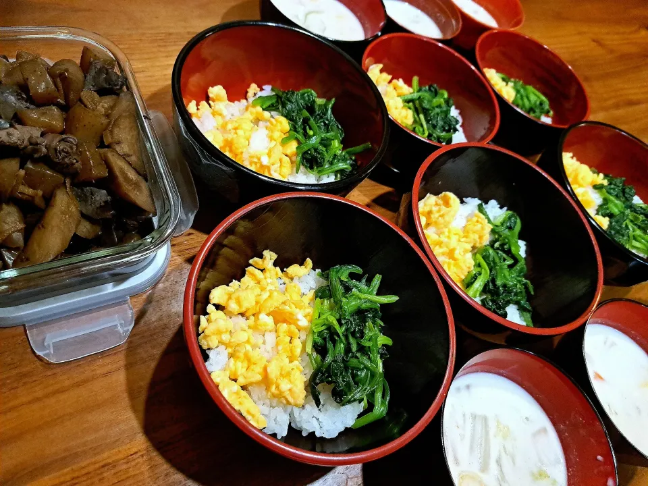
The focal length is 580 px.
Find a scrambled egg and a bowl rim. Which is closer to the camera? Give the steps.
Scrambled egg: pixel (251, 331), depth ≈ 26.6 cm
Bowl rim: pixel (239, 417), depth ≈ 21.4 cm
Comparison: 21.4 < 26.6
Answer: bowl rim
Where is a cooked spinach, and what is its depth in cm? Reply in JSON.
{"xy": [350, 342], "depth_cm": 27.0}
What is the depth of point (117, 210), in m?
0.248
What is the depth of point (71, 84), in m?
0.257
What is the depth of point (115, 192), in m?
0.244
